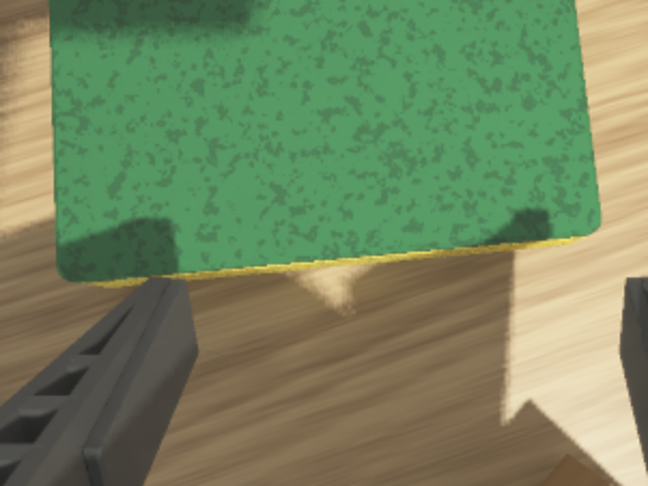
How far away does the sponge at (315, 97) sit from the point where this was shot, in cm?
18.2cm
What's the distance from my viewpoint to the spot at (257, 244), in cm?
18.1cm
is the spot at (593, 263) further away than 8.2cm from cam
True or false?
True
